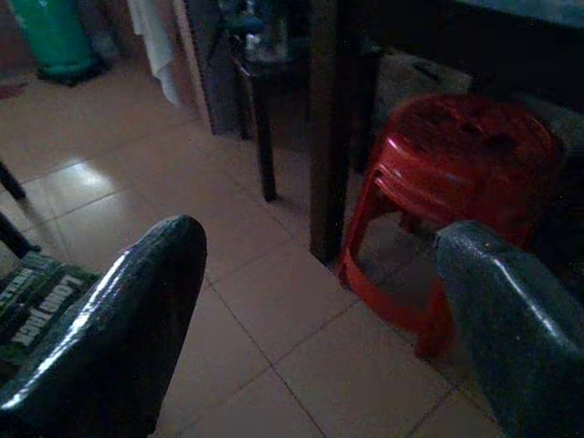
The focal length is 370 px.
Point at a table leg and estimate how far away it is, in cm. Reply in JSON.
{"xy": [328, 128], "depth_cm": 70.5}
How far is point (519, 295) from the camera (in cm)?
6.8
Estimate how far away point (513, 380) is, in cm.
6.9
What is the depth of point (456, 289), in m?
0.089
